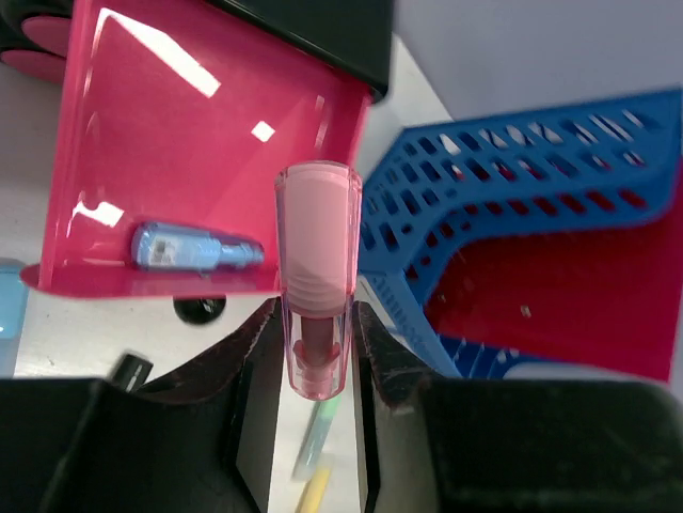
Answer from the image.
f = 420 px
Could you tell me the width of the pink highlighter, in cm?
2.6 centimetres
